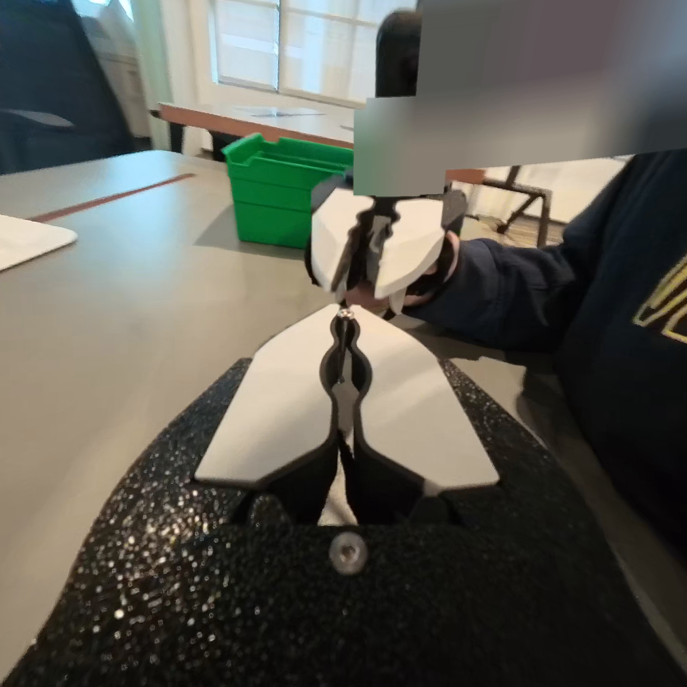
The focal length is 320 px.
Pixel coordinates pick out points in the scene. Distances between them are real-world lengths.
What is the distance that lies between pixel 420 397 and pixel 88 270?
0.36 meters

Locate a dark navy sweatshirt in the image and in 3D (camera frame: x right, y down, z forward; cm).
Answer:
(644,362), at (16.2, 0.9, 17.1)

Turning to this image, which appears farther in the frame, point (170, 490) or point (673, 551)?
point (673, 551)

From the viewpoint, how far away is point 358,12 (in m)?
3.02

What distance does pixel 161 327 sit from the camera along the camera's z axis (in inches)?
10.17

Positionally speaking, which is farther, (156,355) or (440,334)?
(440,334)

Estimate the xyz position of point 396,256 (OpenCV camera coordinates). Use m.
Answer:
(0.024, -0.040, 0.142)

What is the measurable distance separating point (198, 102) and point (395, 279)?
4742mm

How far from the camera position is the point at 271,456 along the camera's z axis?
69 millimetres

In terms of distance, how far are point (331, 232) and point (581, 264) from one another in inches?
10.46

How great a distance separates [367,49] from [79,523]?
4.38 metres

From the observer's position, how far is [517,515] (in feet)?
0.20

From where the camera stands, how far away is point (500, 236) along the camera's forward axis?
302.6 centimetres

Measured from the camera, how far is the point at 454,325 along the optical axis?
30.2 cm

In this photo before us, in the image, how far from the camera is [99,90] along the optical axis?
103.0 centimetres

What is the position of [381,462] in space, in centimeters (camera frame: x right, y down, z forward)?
(0.8, 2.5, 6.9)

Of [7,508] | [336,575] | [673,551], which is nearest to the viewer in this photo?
[336,575]

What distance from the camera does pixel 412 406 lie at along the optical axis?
0.08 metres
